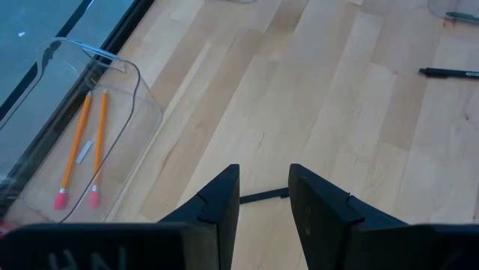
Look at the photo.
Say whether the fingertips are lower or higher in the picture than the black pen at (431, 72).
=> lower
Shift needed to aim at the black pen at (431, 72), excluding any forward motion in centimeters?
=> right by 29.5 cm, up by 2.2 cm
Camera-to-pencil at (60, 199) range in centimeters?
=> about 36.5 cm
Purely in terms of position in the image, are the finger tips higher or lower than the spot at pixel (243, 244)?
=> higher
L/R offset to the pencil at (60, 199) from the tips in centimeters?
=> left by 28.6 cm
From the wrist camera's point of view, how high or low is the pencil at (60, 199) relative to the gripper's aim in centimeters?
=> down by 15.7 cm
